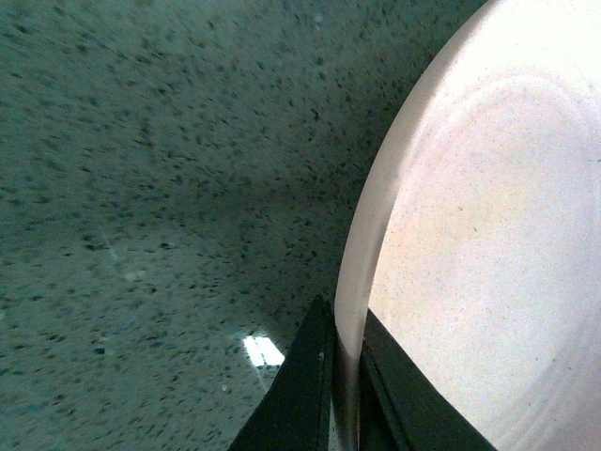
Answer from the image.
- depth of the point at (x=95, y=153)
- 11.1cm
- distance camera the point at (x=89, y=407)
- 12.4cm
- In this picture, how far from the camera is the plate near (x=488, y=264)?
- 14.1cm
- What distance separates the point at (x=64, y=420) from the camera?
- 12.2cm
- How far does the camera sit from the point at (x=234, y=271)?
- 13.1cm
